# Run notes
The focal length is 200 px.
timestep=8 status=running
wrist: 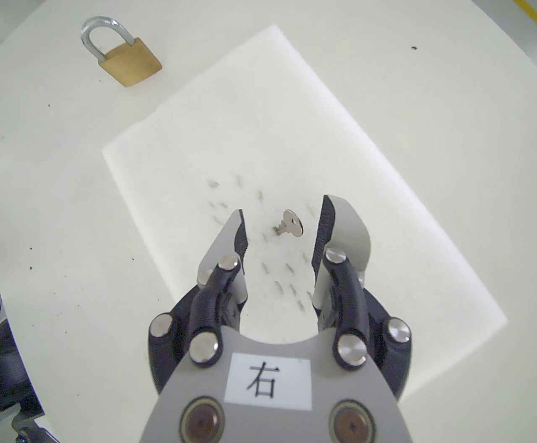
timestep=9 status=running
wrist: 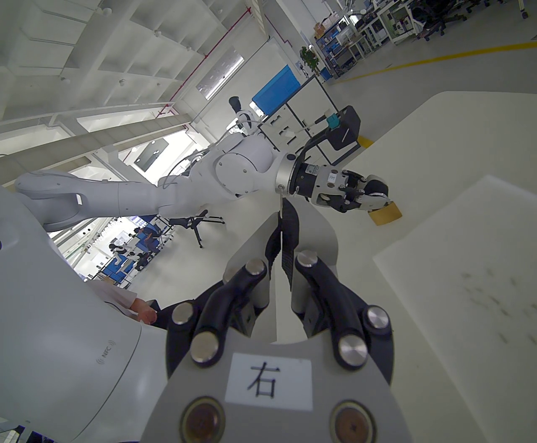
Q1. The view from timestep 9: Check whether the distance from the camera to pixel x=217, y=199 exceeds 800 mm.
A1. No

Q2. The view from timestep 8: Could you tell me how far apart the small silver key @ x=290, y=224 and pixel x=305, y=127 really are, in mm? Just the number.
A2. 76

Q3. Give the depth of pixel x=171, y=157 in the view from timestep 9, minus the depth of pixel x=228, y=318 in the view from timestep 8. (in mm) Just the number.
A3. 5007

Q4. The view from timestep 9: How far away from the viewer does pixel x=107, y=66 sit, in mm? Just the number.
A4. 3168

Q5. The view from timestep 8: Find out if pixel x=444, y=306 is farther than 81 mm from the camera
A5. Yes

